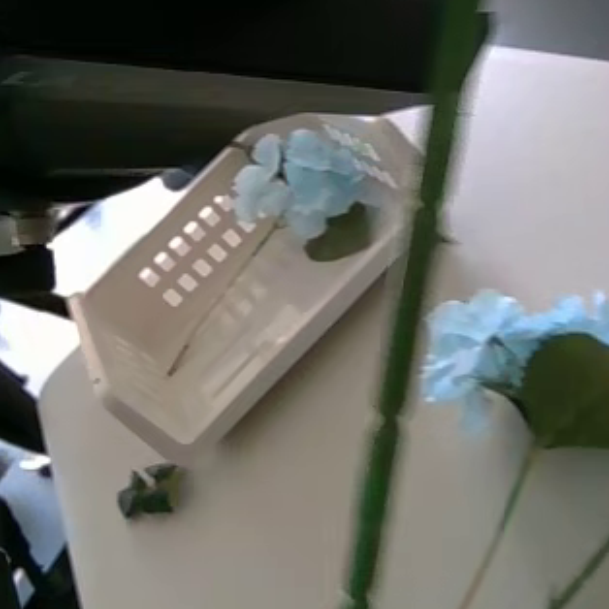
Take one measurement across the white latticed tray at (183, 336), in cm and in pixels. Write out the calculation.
Actual size: about 36.2 cm
Edge pixels: (107, 406), (395, 126)
Apparent size = sqrt((395 - 107)^2 + (406 - 126)^2) = 402 px
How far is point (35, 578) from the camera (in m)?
1.413
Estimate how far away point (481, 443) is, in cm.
54.8
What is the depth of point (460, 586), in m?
0.483
